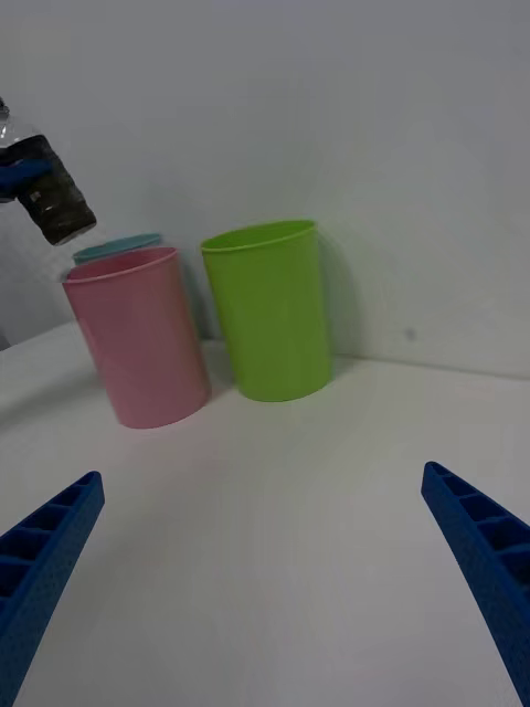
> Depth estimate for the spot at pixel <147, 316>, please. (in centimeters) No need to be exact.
54
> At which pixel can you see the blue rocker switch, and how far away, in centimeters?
no blue rocker switch in this image
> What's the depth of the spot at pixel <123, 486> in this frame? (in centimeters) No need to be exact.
50
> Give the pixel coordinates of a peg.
not in the image
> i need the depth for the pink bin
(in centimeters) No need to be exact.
54
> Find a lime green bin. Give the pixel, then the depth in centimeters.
<271, 309>, 53 centimetres
